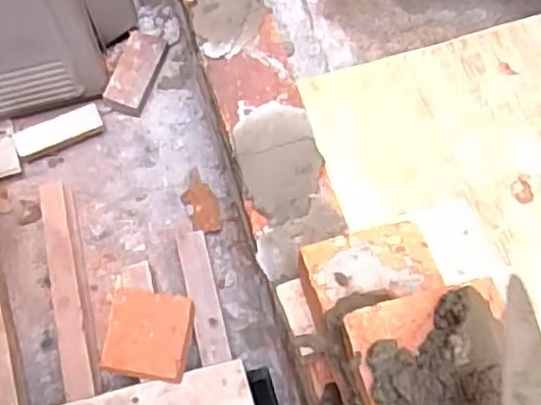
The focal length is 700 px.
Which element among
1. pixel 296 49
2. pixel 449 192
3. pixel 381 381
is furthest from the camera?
pixel 296 49

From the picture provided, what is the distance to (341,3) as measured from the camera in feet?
3.395

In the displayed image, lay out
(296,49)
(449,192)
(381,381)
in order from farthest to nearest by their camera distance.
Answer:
1. (296,49)
2. (449,192)
3. (381,381)

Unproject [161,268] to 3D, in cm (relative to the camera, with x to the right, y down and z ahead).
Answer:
(-15.6, 9.3, 100.7)

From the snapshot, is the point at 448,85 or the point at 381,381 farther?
the point at 448,85

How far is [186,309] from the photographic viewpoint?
88.3cm

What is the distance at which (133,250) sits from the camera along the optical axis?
102.4cm

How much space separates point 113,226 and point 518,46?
63.9 cm

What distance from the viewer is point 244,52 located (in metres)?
0.828

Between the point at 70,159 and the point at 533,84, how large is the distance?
2.237 feet

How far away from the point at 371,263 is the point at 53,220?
1.954 ft

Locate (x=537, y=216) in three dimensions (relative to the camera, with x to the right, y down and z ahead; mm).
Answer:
(329, 16, 865)

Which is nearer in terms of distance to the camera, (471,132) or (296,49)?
(471,132)

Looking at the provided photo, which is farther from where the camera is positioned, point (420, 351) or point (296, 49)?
point (296, 49)

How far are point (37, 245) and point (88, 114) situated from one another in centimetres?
20.8

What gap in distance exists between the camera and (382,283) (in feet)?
1.715

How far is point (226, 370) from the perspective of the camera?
90.2 centimetres

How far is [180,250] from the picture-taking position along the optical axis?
3.186 ft

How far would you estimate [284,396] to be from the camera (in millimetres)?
959

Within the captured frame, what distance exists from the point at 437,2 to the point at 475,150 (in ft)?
0.909

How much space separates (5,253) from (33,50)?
1.001ft

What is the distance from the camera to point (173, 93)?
110.8 cm

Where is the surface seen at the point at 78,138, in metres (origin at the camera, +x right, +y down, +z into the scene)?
(-0.291, -0.097, 1.052)
